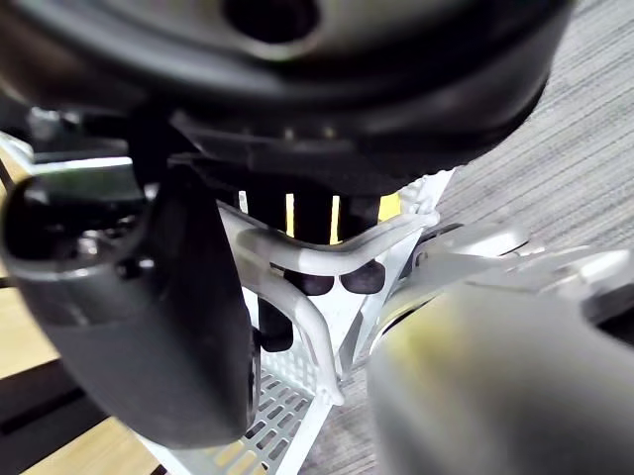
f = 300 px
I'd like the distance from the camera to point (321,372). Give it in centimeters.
10.8
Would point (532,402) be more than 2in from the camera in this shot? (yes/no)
yes
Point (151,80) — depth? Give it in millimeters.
41
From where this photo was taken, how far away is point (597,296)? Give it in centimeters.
16.3
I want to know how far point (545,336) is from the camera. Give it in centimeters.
13.8
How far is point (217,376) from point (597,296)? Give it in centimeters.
20.1
